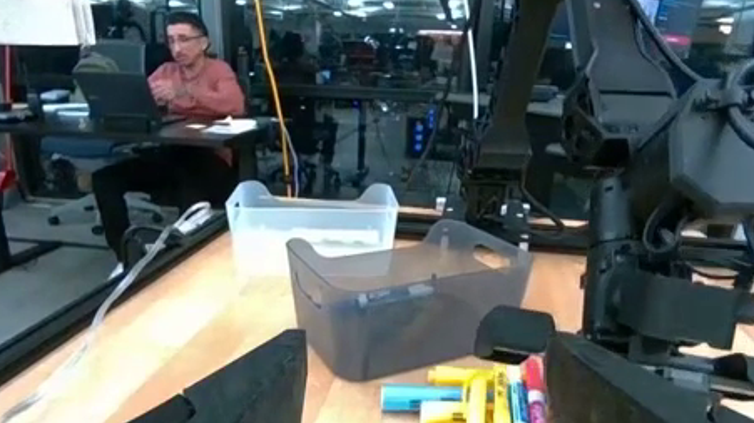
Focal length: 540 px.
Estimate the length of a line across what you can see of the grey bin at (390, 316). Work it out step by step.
Real size ≈ 19.8 cm
Opposite edges: (296, 314), (525, 284)
Size in the image = sqrt((525 - 296)^2 + (314 - 284)^2) = 231 px
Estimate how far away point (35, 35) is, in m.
0.491
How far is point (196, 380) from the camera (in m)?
0.420
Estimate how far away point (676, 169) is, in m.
0.292
